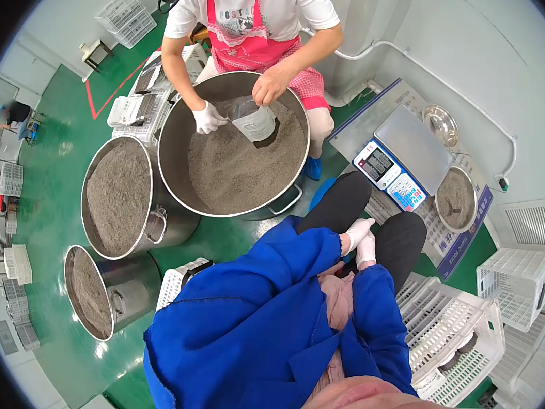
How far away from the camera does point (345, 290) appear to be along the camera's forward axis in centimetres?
45.5

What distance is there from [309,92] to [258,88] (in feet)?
0.781

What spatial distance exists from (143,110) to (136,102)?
10.0cm

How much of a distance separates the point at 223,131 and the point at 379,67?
951 millimetres

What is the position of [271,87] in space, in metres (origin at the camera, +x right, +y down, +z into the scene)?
(-0.005, -0.279, 0.442)

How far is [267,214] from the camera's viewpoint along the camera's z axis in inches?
42.50

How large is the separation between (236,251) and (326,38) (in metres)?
1.042

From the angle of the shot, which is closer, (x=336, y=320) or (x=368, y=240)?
(x=336, y=320)

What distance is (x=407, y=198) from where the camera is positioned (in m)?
0.622

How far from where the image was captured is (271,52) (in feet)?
1.969

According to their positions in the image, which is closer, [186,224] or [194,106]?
[194,106]

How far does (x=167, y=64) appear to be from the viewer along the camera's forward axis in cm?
50.6

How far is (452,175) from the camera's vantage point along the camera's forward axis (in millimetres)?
595

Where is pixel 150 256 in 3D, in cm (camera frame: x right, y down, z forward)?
(-76.5, 31.6, 110.9)

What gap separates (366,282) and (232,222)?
32.44 inches

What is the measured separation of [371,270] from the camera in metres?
0.454

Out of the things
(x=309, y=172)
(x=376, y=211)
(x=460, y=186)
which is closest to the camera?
(x=460, y=186)

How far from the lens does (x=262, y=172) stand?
791 millimetres

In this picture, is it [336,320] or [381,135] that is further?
[381,135]

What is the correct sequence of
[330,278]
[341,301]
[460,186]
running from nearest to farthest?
[341,301], [330,278], [460,186]

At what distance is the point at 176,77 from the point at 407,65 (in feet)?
3.527

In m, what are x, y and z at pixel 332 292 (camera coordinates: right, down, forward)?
(0.134, 0.200, 0.430)

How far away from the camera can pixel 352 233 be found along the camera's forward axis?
0.518 m
